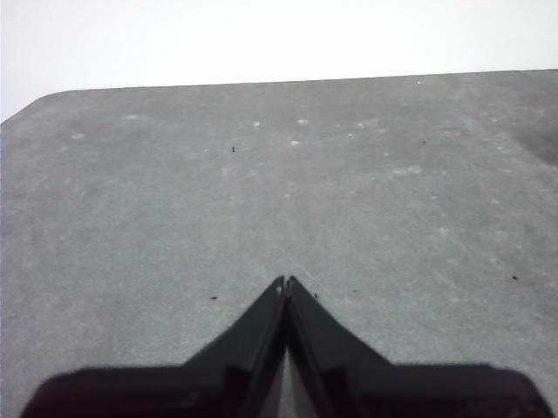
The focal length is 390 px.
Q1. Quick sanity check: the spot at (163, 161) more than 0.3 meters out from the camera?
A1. yes

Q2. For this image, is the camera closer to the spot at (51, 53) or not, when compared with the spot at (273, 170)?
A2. no

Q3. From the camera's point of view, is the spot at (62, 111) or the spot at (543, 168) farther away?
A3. the spot at (62, 111)

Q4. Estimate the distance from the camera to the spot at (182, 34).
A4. 0.668 meters

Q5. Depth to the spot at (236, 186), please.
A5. 0.408 meters

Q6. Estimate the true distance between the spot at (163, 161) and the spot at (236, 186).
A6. 0.110 meters

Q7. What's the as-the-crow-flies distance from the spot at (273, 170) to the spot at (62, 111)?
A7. 0.389 meters

